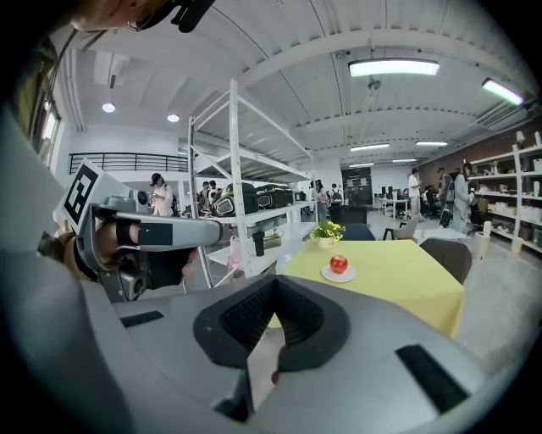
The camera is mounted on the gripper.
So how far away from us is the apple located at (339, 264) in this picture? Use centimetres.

Approximately 50.0 cm

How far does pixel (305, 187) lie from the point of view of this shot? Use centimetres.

Approximately 590.4 cm

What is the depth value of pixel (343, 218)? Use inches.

Approximately 60.4 in

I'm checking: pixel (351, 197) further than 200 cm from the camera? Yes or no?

Yes

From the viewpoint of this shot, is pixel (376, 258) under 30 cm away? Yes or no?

No

